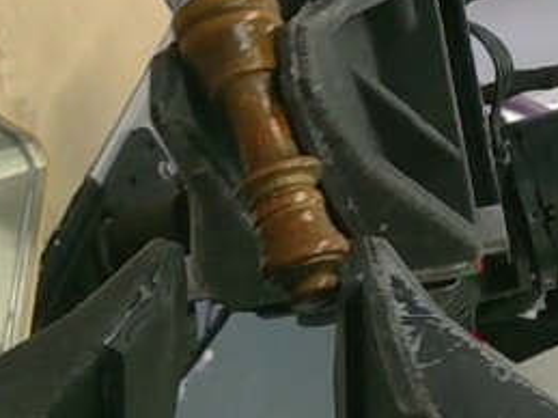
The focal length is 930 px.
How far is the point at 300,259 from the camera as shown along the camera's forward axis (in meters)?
0.127

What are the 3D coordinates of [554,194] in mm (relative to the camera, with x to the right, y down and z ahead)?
(84, -5, 279)

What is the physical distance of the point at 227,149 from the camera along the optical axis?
14.2cm

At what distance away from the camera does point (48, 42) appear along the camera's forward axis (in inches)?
23.84

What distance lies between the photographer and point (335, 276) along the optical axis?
5.11 inches

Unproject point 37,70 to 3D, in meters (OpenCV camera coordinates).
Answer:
(-0.152, -0.089, 0.588)

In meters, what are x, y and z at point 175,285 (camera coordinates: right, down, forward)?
(-0.014, 0.010, 0.127)

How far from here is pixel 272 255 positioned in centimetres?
12.9

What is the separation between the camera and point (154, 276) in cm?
12.2

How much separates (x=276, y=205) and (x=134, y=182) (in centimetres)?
51.5

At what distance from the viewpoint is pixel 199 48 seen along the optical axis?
0.440 feet

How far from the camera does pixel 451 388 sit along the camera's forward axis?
87mm

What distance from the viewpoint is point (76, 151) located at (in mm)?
608
